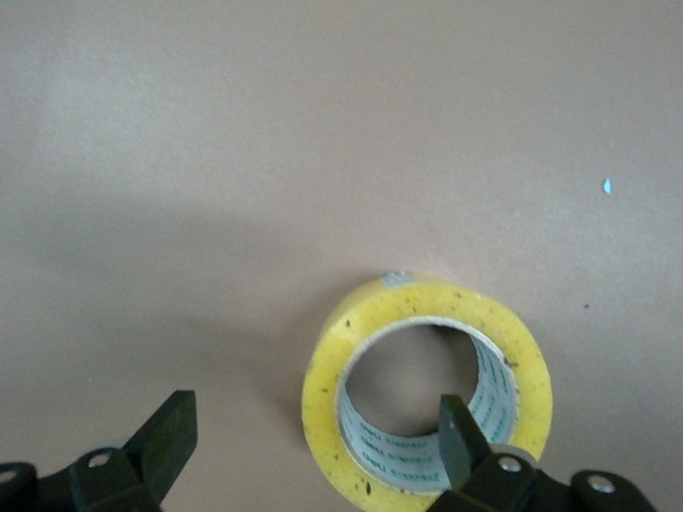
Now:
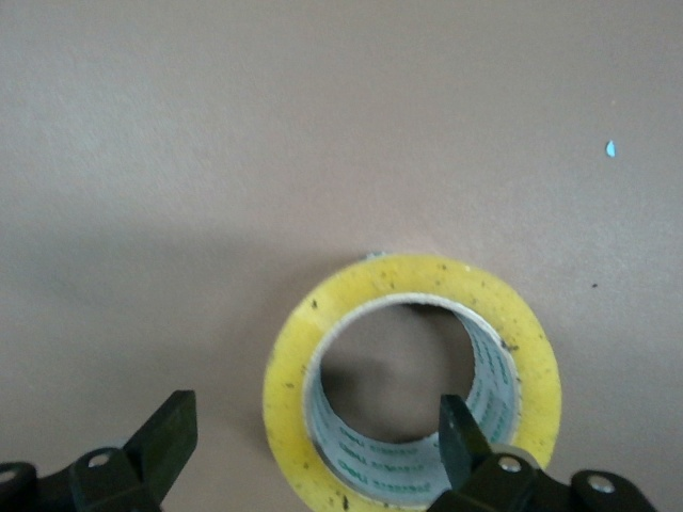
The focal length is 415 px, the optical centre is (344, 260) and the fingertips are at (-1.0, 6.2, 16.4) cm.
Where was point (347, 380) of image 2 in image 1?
[371, 384]
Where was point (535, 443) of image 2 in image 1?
[528, 443]
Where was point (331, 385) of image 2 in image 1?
[356, 388]
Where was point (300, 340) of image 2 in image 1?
[335, 353]
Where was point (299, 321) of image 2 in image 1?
[334, 337]
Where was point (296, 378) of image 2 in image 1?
[330, 384]
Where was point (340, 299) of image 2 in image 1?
[370, 319]
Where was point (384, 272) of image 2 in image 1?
[408, 298]
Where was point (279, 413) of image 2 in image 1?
[314, 413]
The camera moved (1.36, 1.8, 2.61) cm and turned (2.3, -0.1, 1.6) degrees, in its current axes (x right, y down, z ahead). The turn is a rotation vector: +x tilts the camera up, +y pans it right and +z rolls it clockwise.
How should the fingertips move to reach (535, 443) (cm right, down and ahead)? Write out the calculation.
Same point in image 1: (528, 443)
Lens distortion: small
Without the rotation = (528, 443) rotated by (-2.3, 0.1, -1.6) degrees = (538, 458)
Parallax in y = 458 − 443 = 15 px
Pixels from centre = 458 − 260 = 198 px
Depth = (focal length × move down − pixels from centre × move ahead) / parallax = (415 × 1.8 − 198 × 2.61) / 15 = (747 − 516.78) / 15 = 230.22 / 15 = 15.3 cm
Right of the camera = (x − centre x) × depth / focal length = (535 − 344) × 15.3 / 415 = 7.0 cm
Down from the camera = (y − centre y) × depth / focal length = (443 − 260) × 15.3 / 415 = 6.7 cm
Offset = (right, down, depth) − fingertips = (7.0, 6.7, 15.3) − (-1.0, 6.2, 16.4) = (8.0, 0.5, -1.1) cm
Would the fingertips close on that exact spot? no
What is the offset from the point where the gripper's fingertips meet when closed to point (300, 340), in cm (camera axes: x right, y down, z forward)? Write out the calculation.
Same point in image 1: (335, 353)
Lens distortion: small
Without the rotation = (335, 353) rotated by (-2.3, 0.1, -1.6) degrees = (338, 371)
Parallax in x = 338 − 300 = 38 px
Pixels from centre = 338 − 344 = -6 px
Depth = (focal length × move right − pixels from centre × move ahead) / parallax = (415 × 1.36 − (-6) × 2.61) / 38 = (564.4 − (-15.66)) / 38 = 580.06 / 38 = 15.3 cm
Right of the camera = (x − centre x) × depth / focal length = (300 − 344) × 15.3 / 415 = -1.6 cm
Down from the camera = (y − centre y) × depth / focal length = (340 − 260) × 15.3 / 415 = 2.9 cm
Offset = (right, down, depth) − fingertips = (-1.6, 2.9, 15.3) − (-1.0, 6.2, 16.4) = (-0.6, -3.3, -1.1) cm
Would the fingertips close on that exact spot? no
